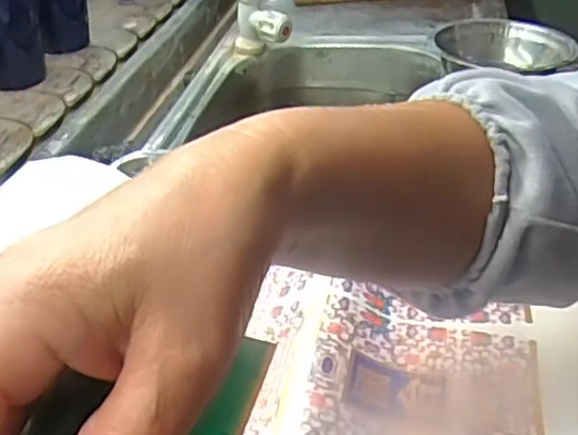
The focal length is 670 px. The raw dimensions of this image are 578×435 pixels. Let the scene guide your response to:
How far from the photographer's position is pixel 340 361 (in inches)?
17.01

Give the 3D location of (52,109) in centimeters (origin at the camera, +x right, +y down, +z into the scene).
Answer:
(-26.8, -12.3, 75.6)

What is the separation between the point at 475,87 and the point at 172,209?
15.2cm

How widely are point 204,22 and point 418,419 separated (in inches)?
34.08

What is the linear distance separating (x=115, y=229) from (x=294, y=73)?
0.886m

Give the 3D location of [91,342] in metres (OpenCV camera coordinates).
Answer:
(-0.047, 0.030, 0.158)

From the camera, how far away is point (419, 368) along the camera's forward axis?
1.461 ft

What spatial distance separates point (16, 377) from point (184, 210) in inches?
2.18

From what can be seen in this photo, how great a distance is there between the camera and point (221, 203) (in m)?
0.174

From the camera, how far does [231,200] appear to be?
0.575ft

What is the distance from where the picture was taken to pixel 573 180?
0.862 feet

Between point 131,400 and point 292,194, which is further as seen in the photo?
point 292,194

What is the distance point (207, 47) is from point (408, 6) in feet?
1.129

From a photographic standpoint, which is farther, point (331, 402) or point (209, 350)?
point (331, 402)

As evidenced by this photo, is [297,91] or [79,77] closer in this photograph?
[79,77]

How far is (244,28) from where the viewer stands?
3.221 ft

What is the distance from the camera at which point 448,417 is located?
40.9 centimetres

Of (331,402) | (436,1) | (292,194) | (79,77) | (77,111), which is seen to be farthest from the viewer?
(436,1)

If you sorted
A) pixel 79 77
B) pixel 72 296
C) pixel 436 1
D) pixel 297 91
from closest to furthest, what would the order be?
pixel 72 296 → pixel 79 77 → pixel 297 91 → pixel 436 1

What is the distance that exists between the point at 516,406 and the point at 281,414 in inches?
5.64

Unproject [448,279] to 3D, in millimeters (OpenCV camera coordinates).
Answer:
(65, 25, 275)

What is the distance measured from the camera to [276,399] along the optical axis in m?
0.410

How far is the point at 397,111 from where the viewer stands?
24.5 centimetres
